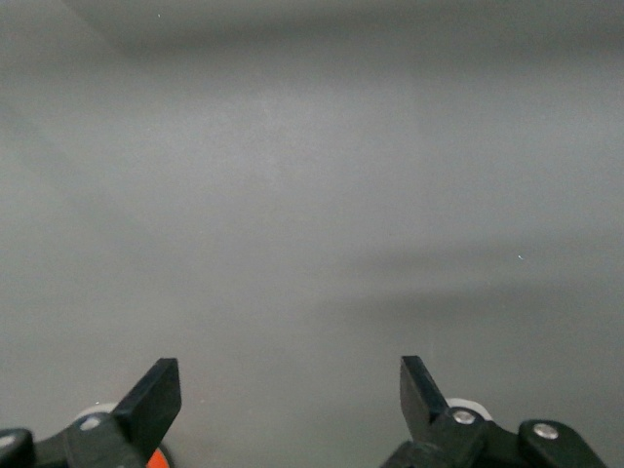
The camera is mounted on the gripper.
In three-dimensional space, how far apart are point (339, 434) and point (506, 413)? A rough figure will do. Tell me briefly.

About 266 mm apart.

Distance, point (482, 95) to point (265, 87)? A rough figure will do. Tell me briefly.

About 302 mm, straight-line.

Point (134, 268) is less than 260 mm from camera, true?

no

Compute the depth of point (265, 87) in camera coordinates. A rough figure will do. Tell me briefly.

Estimated at 538 mm.

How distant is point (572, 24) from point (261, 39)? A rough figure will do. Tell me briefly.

Looks like 417 mm.

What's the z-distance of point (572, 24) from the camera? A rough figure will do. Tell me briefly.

Estimated at 496 mm.

